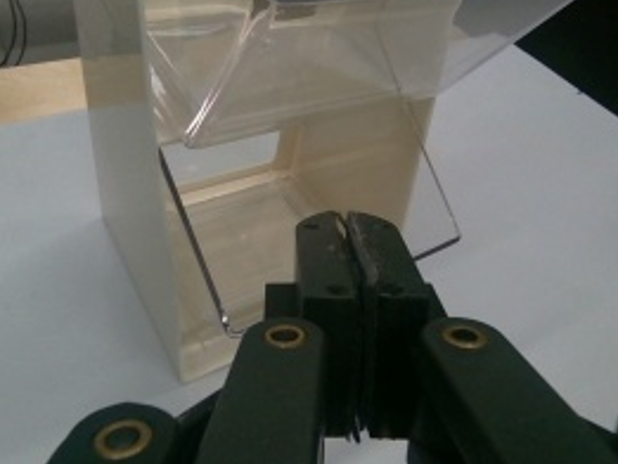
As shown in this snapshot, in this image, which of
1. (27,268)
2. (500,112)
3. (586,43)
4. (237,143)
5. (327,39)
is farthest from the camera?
(586,43)

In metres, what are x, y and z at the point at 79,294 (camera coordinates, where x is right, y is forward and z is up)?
(-0.125, 0.271, -0.034)

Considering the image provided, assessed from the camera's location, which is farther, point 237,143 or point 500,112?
point 500,112

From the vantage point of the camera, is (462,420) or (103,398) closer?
(462,420)

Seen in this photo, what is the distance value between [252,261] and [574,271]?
22.7cm

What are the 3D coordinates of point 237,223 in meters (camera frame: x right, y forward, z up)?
(-0.045, 0.323, 0.005)

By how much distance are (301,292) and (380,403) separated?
22 mm

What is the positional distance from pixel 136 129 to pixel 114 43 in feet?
0.10

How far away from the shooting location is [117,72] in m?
0.19

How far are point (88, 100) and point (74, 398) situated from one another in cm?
14.3

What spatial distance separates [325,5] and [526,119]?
0.44m

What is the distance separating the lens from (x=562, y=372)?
303 millimetres

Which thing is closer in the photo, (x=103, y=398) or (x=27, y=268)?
(x=103, y=398)

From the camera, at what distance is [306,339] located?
75 mm

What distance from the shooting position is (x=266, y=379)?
6.5 cm

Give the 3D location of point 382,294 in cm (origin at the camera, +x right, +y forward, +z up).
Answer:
(1.2, 8.2, -1.0)

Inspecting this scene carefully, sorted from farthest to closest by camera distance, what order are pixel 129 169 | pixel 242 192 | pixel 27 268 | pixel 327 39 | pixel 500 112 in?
pixel 500 112 → pixel 242 192 → pixel 27 268 → pixel 129 169 → pixel 327 39

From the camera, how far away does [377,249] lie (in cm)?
9.8

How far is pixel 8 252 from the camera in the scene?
28.0cm

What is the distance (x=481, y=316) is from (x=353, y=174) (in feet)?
0.39

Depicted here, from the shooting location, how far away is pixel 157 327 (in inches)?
10.38

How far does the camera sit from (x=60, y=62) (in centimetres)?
43.5

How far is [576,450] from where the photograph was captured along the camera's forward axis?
0.176ft
